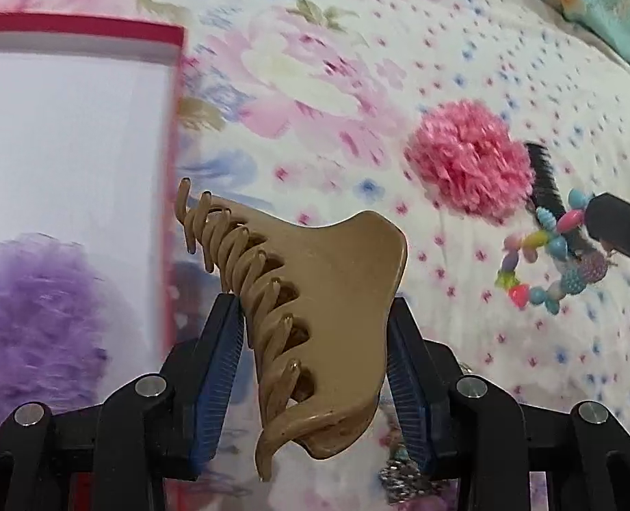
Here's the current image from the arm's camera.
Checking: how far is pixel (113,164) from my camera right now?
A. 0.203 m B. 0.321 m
A.
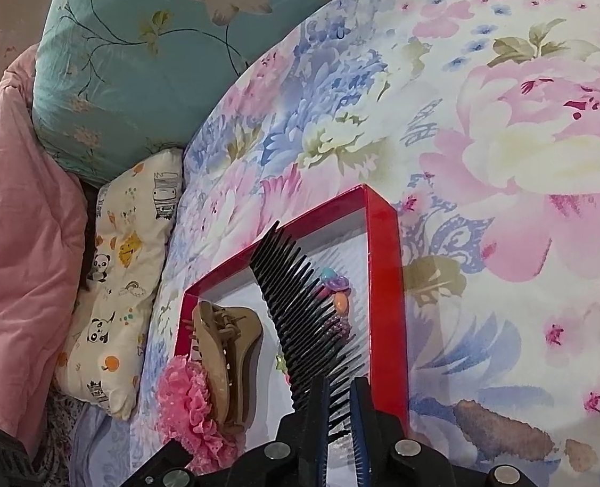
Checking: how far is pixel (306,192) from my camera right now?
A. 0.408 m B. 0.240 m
B.
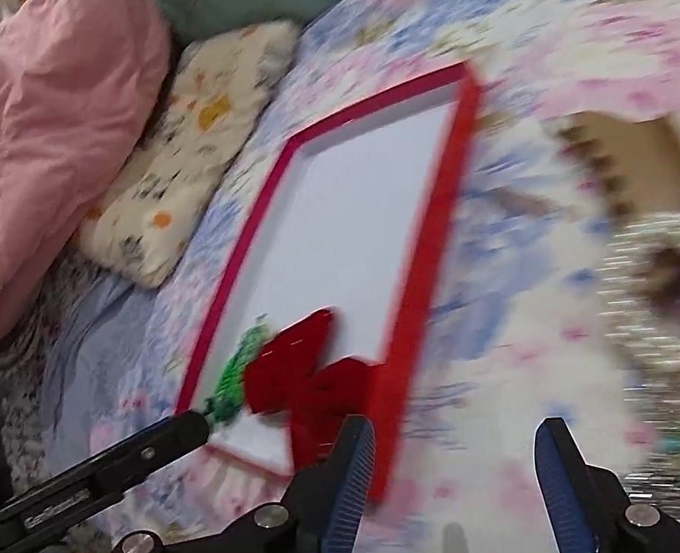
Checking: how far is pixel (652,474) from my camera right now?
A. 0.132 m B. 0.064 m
A.
